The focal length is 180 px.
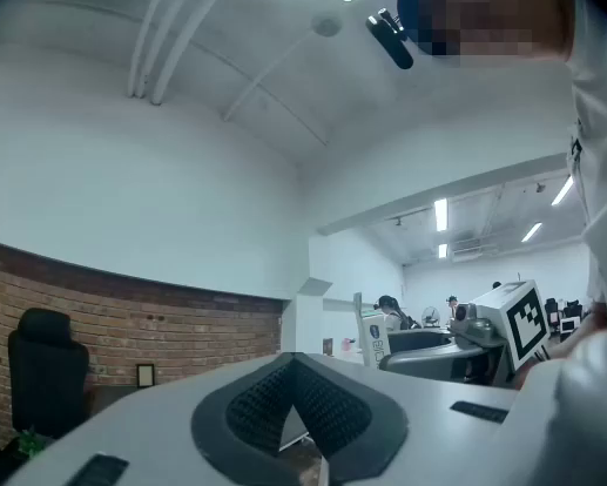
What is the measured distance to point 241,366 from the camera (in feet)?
0.276

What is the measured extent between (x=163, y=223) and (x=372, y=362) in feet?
4.239

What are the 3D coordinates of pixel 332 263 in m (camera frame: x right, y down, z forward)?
(0.409, 0.281, 2.425)

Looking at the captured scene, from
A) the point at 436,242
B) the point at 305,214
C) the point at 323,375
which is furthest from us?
the point at 436,242

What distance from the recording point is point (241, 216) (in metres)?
1.459

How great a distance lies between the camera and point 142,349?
71.8 cm

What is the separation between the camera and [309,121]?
1.894 m

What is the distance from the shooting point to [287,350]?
1482 mm

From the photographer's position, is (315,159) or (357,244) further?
(357,244)

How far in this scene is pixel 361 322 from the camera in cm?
15.3

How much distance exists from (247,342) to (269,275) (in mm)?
615

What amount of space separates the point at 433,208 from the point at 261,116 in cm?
341.9

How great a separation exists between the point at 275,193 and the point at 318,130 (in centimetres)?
97.0

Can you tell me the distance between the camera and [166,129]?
3.556 feet

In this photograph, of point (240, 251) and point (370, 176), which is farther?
point (370, 176)

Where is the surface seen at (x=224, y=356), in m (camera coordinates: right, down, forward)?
(-0.601, 0.868, 1.115)

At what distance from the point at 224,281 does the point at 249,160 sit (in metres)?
1.254

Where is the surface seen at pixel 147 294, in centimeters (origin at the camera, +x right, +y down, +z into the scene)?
(-99.7, 30.5, 85.7)

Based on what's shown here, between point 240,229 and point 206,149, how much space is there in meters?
0.786

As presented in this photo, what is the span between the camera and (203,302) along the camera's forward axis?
1138 mm

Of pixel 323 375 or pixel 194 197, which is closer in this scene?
pixel 323 375

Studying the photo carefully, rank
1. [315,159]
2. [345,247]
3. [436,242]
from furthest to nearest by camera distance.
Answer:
[436,242] → [345,247] → [315,159]

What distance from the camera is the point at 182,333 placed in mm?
946
